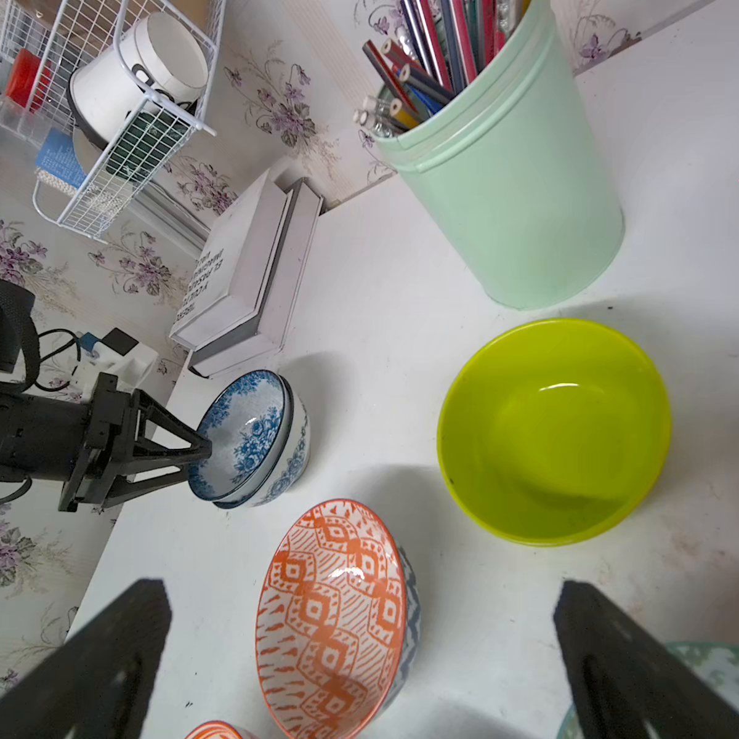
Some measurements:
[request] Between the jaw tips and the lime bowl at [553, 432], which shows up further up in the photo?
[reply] In the photo, the lime bowl at [553, 432] appears further up.
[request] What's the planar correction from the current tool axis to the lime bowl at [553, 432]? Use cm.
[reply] In the gripper's own frame, pointing the fingers straight at the lime bowl at [553, 432] calls for a shift of 11.4 centimeters right and 5.0 centimeters down.
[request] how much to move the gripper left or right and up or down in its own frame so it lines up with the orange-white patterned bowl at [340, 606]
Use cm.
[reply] Move the gripper 1.0 centimeters left and 17.1 centimeters down.
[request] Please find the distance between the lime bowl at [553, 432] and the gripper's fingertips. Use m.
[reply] About 0.185 meters straight-line.
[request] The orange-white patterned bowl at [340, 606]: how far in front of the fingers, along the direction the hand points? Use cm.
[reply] 12.0 centimeters more.
